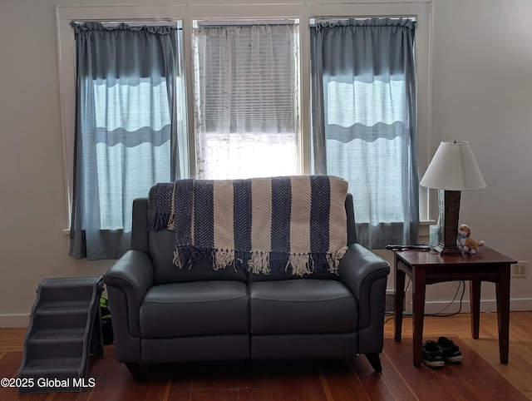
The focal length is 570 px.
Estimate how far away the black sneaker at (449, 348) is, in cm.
314.3
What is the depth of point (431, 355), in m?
3.113
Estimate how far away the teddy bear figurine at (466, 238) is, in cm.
327.5
